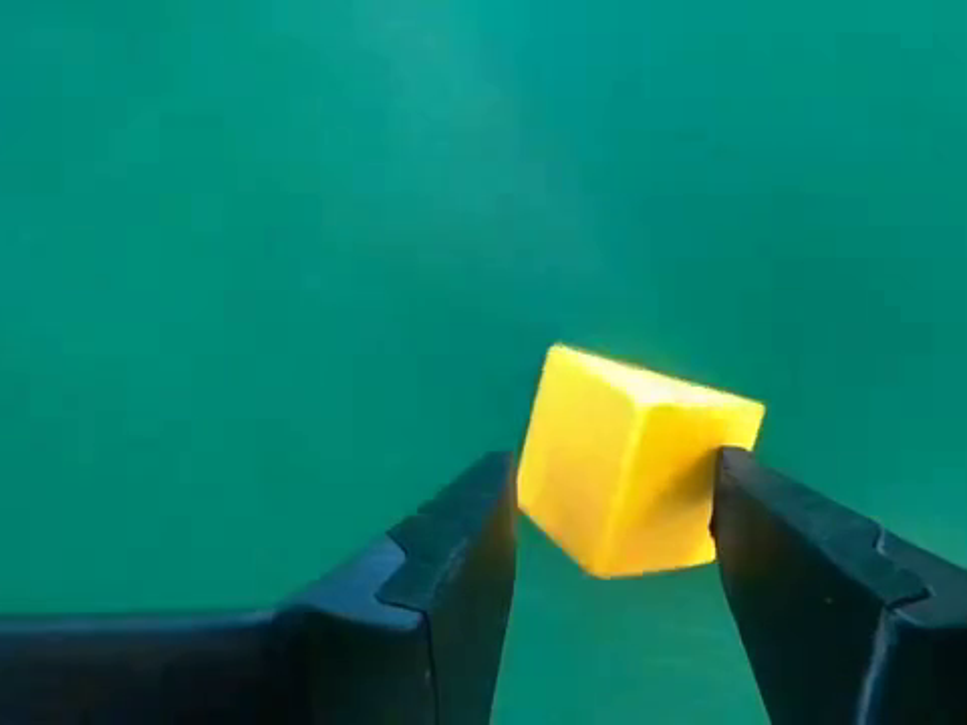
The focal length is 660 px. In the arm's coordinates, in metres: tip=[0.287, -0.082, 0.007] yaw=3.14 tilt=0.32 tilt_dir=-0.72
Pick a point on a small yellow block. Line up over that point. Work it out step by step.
Small yellow block: at (631, 484)
Where the gripper would land: (622, 473)
Offset right in the image: about 0.002 m
Offset up in the image: about 0.001 m
Image right, in the arm's axes = (cos(yaw), sin(yaw)) = (cos(3.14), sin(3.14)) = (-1.000, 0.002)
Image up, in the arm's axes = (-sin(yaw), cos(yaw)) = (-0.002, -1.000)
Move = offset right * image right + offset up * image up = 0.002 * (-1.000, 0.002) + 0.001 * (-0.002, -1.000) = (-0.002, -0.001) m
New position = tip + move = (0.287, -0.082) + (-0.002, -0.001) = (0.285, -0.083) m
Distance to move = sqrt((-0.002)^2 + (-0.001)^2) = 0.002 m
Lined up before moving (within 0.02 m)? 0.002 < 0.02, so yes
